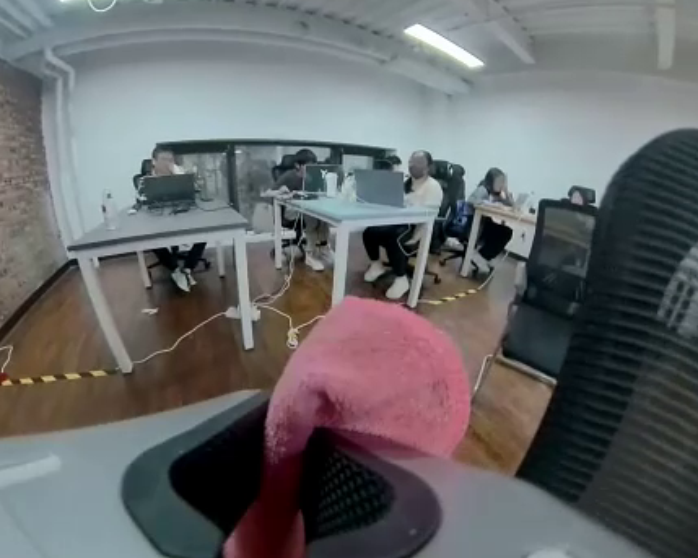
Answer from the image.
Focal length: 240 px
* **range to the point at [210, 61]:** 6ft
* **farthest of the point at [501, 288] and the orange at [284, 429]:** no orange in view
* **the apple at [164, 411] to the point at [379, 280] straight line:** not visible
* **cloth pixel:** [366, 383]
